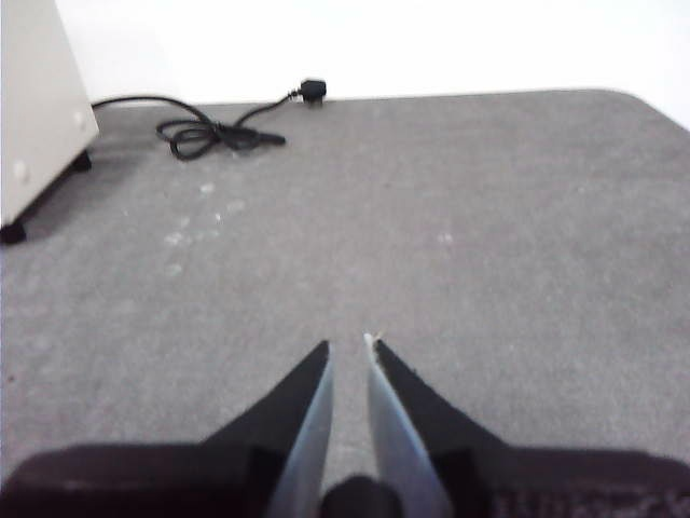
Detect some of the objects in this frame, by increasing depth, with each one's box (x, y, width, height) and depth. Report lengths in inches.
1. white metal appliance: [0, 0, 98, 230]; 17.8 in
2. black power cord: [92, 80, 235, 81]; 22.2 in

